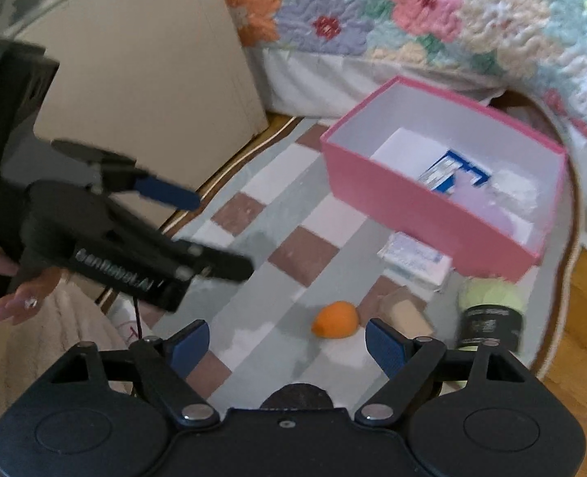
Input: From this vantage point, how far off is point (x=269, y=183)? (Unit: inches) Format: JSON
Output: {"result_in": 18.9}
Input: how far is it point (x=484, y=85) to point (x=242, y=180)
(Unit: inches) Format: JSON
Output: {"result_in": 17.1}
Input: Give me the depth of point (x=90, y=36). (Unit: inches) Format: JSON
Output: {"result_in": 9.6}
Input: quick check: point (x=242, y=180) or point (x=344, y=216) closer to cam? Format: JSON
Output: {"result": "point (x=344, y=216)"}
Input: please estimate depth for point (x=484, y=85)
(Unit: inches) Format: JSON
Output: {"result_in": 14.5}
Input: Does the gap between the lens and point (x=196, y=291) exceed 30 inches? Format: JSON
Output: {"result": false}
